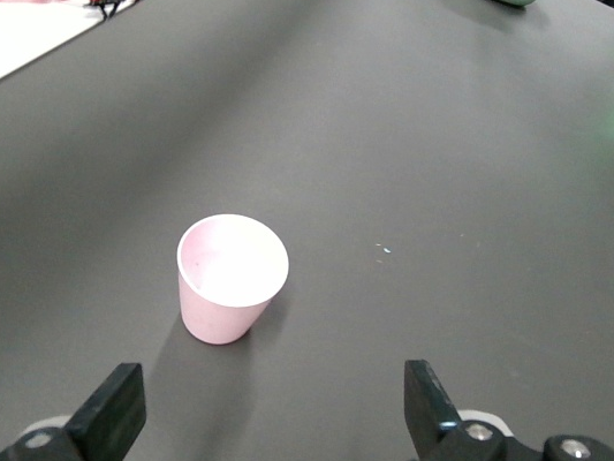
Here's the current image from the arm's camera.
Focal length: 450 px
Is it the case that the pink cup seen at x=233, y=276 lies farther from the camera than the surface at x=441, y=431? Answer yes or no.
yes
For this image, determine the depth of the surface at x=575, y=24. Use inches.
I'd say 50.0 inches.
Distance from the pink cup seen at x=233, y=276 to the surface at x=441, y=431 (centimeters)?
approx 26.7 centimeters
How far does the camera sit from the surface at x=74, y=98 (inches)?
About 18.6 inches.
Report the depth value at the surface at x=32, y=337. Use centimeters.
Somewhere near 31.2 centimeters.
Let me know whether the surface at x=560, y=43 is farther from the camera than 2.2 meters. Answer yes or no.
no
